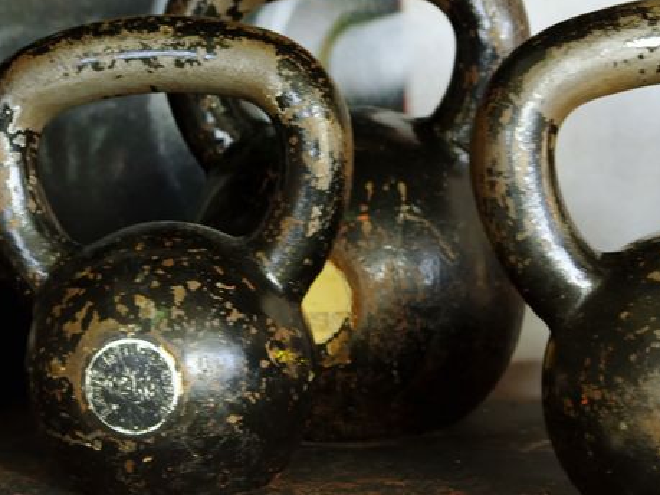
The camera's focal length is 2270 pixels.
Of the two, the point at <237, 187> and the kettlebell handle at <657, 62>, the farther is the point at <237, 187>.
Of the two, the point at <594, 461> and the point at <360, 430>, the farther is the point at <360, 430>.
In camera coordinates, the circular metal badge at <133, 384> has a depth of nine hundred fifteen millimetres.
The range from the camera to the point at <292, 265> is nine hundred sixty-nine millimetres.
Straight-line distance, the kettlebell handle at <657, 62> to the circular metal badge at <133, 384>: two hundred forty-five millimetres.
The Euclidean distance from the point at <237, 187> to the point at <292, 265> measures ninety-one millimetres.
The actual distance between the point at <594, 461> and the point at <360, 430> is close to one hundred ninety-nine millimetres.
